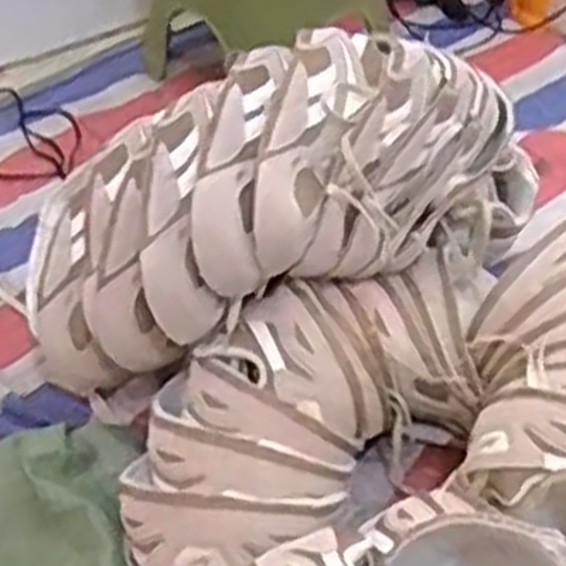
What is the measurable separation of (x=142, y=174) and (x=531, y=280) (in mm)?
335

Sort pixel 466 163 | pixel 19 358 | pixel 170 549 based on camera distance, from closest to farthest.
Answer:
pixel 170 549 < pixel 466 163 < pixel 19 358

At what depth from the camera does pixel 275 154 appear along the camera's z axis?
0.81 meters

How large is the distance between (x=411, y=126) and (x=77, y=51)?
0.91 metres

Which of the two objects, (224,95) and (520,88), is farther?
(520,88)

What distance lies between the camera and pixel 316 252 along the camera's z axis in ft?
2.74

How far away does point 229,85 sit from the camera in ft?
2.74

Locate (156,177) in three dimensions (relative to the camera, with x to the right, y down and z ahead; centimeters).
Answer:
(-10.1, -8.4, 84.7)

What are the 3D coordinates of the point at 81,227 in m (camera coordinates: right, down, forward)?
(-0.179, -0.050, 0.946)

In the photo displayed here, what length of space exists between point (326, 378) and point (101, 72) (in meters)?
0.90

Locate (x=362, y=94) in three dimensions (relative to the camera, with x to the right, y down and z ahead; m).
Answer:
(0.064, -0.152, 0.845)

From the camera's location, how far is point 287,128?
0.82 m

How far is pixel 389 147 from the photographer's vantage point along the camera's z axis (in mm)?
852

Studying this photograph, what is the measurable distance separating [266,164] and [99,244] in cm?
19.6

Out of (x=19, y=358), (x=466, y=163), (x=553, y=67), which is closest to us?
(x=466, y=163)

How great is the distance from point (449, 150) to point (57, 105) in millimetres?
823

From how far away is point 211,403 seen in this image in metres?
0.84

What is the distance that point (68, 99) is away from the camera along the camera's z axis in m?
1.57

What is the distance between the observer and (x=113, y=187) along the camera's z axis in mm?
904

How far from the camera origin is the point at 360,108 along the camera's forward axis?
0.84 metres

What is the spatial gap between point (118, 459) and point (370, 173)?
34.4 centimetres

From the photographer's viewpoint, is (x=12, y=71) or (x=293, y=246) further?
(x=12, y=71)

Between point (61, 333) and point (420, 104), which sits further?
point (61, 333)
